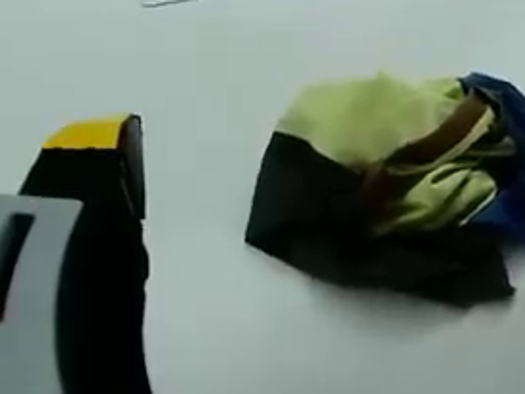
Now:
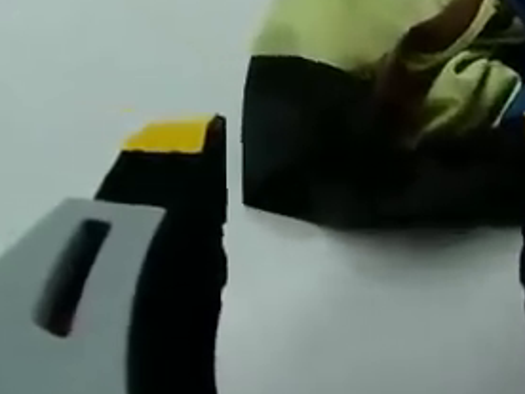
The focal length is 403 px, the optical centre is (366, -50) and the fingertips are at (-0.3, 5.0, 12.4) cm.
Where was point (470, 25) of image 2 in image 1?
[459, 143]
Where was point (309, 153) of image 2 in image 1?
[304, 217]
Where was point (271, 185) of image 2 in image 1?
[270, 233]
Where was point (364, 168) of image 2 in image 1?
[344, 237]
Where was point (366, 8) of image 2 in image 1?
[372, 114]
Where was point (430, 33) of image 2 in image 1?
[420, 149]
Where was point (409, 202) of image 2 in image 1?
[375, 272]
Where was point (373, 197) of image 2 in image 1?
[346, 260]
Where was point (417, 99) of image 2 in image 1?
[395, 199]
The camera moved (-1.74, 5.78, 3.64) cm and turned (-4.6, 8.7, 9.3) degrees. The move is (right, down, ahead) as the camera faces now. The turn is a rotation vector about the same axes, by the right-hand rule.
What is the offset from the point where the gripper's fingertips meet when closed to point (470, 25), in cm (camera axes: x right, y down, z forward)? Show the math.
In image 1: (459, 143)
Lens distortion: too large to triangulate
Depth ≈ 23.4 cm
Right of the camera ≈ 6.3 cm
Down from the camera ≈ 4.6 cm
From the fingertips = (right, down, depth) - fingertips = (6.3, 4.6, 23.4) - (-0.3, 5.0, 12.4) = (6.6, -0.4, 11.0) cm
Would the fingertips close on that exact spot? no
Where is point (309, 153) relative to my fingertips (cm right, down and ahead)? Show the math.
In image 1: (304, 217)
Lens distortion: too large to triangulate
Depth ≈ 18.5 cm
Right of the camera ≈ -2.9 cm
Down from the camera ≈ 10.4 cm
From the fingertips = (right, down, depth) - fingertips = (-2.9, 10.4, 18.5) - (-0.3, 5.0, 12.4) = (-2.6, 5.4, 6.1) cm
Would the fingertips close on that exact spot? no
